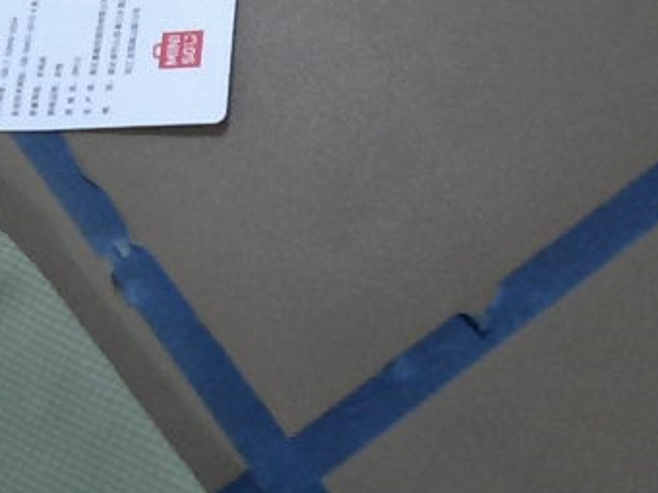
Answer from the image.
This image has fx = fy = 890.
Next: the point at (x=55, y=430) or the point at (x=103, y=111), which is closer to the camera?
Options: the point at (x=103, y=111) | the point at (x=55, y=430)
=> the point at (x=55, y=430)
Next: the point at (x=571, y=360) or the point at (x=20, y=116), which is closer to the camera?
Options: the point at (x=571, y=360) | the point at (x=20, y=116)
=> the point at (x=571, y=360)
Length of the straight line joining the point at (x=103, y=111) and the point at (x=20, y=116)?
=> 2.1 centimeters
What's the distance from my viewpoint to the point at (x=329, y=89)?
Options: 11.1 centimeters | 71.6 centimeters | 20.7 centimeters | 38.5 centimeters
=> 20.7 centimeters
